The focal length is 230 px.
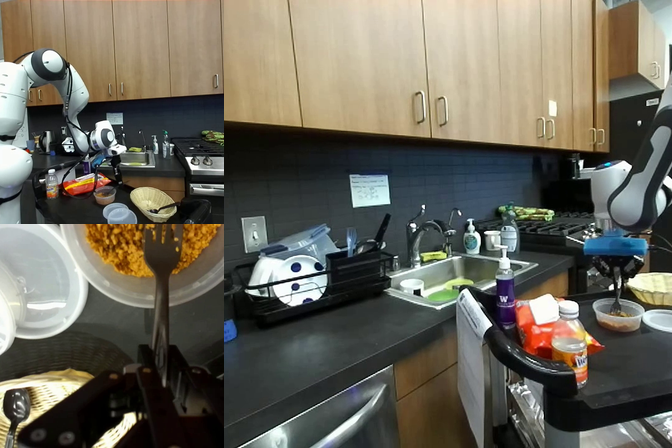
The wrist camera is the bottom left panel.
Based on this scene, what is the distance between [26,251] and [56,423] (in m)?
0.157

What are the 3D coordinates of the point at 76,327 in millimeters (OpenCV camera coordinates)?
(-36, -8, 235)

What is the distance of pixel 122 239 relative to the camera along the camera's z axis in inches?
6.58

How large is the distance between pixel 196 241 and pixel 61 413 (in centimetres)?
15.1

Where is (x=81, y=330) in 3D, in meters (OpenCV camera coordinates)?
(-0.031, -0.006, 0.237)

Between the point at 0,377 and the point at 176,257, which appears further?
the point at 0,377

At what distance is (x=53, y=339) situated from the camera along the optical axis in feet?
0.806

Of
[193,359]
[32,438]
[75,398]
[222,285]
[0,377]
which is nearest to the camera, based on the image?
[32,438]

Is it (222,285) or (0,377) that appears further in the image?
(0,377)

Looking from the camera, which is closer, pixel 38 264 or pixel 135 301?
pixel 135 301

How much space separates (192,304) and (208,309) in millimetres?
16

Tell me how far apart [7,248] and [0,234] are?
11mm

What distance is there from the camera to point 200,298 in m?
0.207

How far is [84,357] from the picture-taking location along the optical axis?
0.258 m

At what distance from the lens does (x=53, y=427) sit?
0.277 feet

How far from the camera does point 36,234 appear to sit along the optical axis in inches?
7.23

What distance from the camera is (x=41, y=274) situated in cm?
20.5

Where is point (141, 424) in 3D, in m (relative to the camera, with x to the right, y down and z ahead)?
(0.011, 0.034, 0.088)

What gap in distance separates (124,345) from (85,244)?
11.6 cm

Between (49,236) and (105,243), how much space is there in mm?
49

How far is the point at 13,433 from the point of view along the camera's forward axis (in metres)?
0.289

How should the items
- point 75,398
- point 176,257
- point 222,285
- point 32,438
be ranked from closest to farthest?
point 32,438 < point 75,398 < point 176,257 < point 222,285

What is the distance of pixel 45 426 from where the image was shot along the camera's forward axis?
85mm
